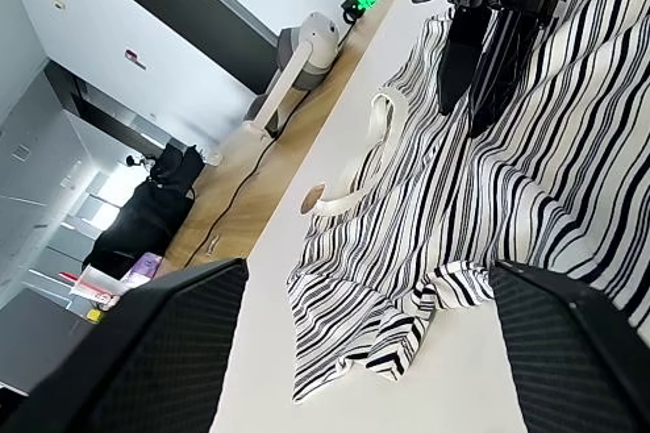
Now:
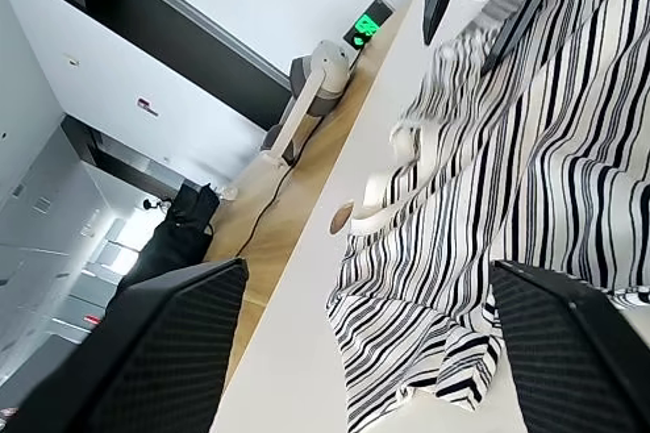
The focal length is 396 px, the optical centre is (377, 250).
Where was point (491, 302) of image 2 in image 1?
[419, 287]
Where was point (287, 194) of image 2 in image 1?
[268, 166]
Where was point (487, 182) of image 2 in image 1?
[436, 178]
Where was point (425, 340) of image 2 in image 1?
[366, 318]
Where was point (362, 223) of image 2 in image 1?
[329, 204]
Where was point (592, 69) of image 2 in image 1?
[537, 85]
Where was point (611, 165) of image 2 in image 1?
[529, 175]
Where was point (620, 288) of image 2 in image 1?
hidden
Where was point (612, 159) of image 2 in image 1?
[532, 171]
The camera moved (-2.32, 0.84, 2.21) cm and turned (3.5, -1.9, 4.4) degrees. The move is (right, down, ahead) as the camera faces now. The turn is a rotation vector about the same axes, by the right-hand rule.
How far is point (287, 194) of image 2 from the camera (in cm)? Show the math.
Match in image 1: (268, 166)
Lens distortion: small
Corrected for the turn = (268, 166) rotated by (-3.5, 1.9, -4.4) degrees = (278, 199)
Disparity in x = 278 − 287 = -9 px, too small to triangulate
Depth by eye ≈ 78.2 cm
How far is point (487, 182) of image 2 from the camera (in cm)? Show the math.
Match in image 1: (436, 178)
Lens distortion: small
Corrected for the turn = (436, 178) rotated by (-3.5, 1.9, -4.4) degrees = (444, 198)
Disparity in x = 444 − 487 = -43 px
Pixels from centre = 444 − 377 = 67 px
Depth = (focal length × move right − pixels from centre × move ahead) ÷ disparity = (396 × (-2.32) − 67 × 2.21) ÷ (-43) = (-918.72 − 148.07) ÷ (-43) = -1066.79 ÷ (-43) = 24.8 cm
